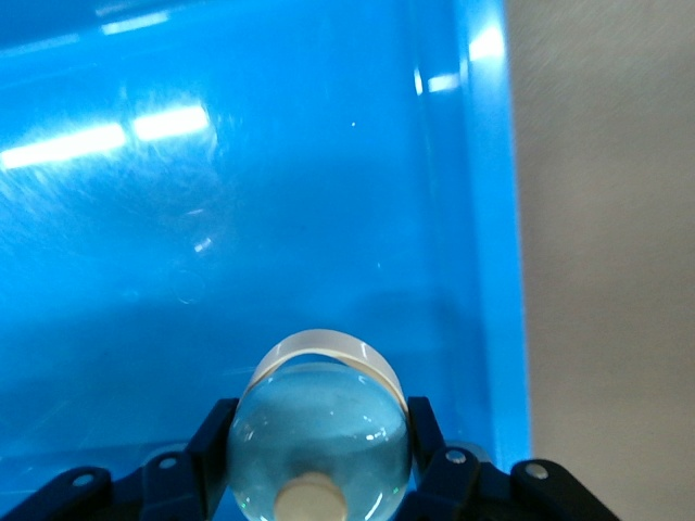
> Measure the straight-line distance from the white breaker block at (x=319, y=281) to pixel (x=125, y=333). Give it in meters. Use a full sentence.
I can't answer that: there isn't a white breaker block in the photo.
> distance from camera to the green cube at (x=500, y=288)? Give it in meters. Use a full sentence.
I can't tell, because I don't see any green cube.
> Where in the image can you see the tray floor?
(x=218, y=250)
